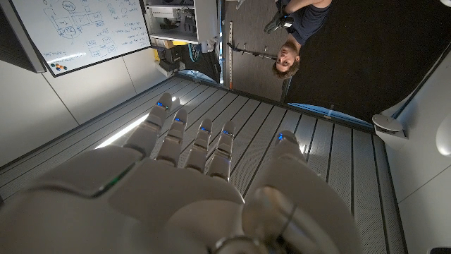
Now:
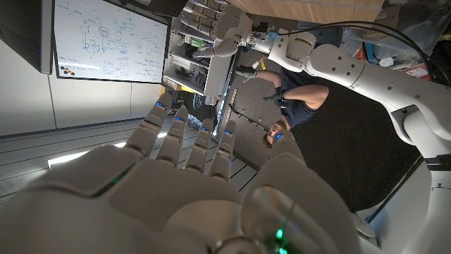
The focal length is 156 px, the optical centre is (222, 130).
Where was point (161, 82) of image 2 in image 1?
[150, 44]
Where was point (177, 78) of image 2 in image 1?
[165, 34]
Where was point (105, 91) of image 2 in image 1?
[102, 75]
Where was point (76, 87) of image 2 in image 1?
[75, 80]
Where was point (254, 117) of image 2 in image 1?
[258, 48]
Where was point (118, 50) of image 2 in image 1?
[93, 24]
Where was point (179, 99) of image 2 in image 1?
[175, 58]
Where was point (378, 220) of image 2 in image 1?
[406, 112]
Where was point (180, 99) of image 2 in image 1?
[176, 56]
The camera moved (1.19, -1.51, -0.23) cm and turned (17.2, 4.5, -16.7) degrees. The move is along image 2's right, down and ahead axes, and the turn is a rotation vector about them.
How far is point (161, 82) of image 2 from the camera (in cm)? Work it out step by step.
Same point in image 1: (150, 44)
Lens distortion: small, but non-square pixels can throw off triangulation
Depth by eye ≈ 241.9 cm
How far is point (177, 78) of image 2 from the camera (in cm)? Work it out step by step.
Same point in image 1: (165, 34)
Lens distortion: small, but non-square pixels can throw off triangulation
Depth by eye ≈ 241.6 cm
